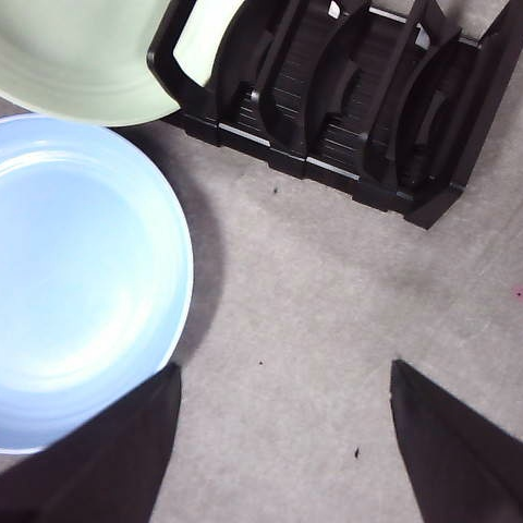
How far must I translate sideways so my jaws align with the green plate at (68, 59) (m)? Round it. Something like 0.12 m left.
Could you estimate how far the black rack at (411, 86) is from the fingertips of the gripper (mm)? The gap is 217 mm.
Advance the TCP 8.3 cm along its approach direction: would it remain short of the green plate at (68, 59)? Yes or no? Yes
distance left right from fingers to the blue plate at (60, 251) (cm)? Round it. Close to 14 cm left.
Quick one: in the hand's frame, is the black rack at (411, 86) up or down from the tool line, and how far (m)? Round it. Move the gripper 0.06 m up.
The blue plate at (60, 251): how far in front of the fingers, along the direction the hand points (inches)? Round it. Close to 7 in.
